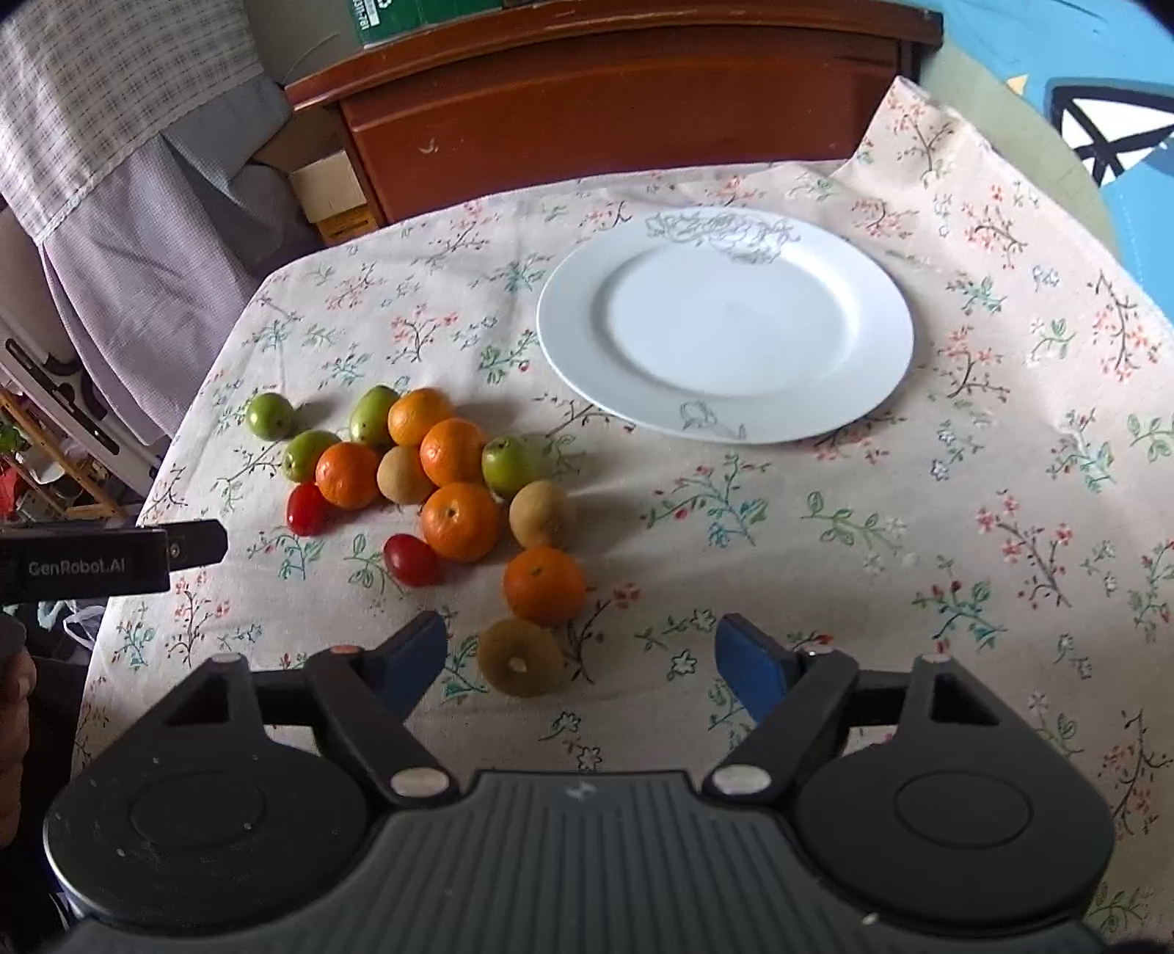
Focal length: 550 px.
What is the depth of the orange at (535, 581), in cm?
19.6
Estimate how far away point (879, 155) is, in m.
0.303
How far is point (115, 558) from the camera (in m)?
0.114
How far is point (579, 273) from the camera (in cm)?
30.4
